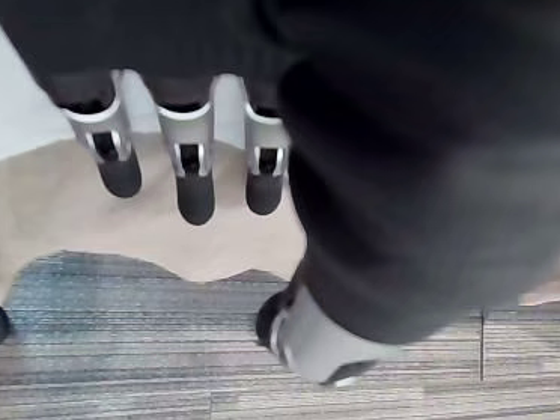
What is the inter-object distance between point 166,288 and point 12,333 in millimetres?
181

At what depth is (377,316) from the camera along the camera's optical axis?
0.241ft

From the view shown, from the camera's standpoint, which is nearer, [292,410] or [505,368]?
[292,410]

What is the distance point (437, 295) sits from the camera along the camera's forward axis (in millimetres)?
67

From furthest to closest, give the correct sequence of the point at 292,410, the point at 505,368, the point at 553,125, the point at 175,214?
the point at 505,368, the point at 292,410, the point at 175,214, the point at 553,125

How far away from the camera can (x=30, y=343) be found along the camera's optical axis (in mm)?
483

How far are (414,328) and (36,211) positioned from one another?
137 mm

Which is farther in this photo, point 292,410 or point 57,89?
point 292,410

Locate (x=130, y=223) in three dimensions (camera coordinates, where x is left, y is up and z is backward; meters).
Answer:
(0.057, -0.005, -0.170)

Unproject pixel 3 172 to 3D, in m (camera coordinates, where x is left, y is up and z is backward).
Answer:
(0.089, 0.012, -0.143)

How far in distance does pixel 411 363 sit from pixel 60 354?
0.53m

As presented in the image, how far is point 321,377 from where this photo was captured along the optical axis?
99mm

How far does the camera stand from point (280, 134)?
0.12m

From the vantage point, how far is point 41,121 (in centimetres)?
11.3

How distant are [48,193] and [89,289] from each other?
1.347ft

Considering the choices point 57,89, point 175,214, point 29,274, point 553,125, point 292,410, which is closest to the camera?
point 553,125

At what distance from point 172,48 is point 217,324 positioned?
21.85 inches

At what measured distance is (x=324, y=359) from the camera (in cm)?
9.2

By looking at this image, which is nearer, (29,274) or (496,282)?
(496,282)

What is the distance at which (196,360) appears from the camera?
0.56 m

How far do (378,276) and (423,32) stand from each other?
33 millimetres

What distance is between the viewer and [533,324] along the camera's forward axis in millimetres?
855

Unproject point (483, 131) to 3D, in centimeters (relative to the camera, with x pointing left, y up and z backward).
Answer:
(-1.9, 0.7, -4.6)
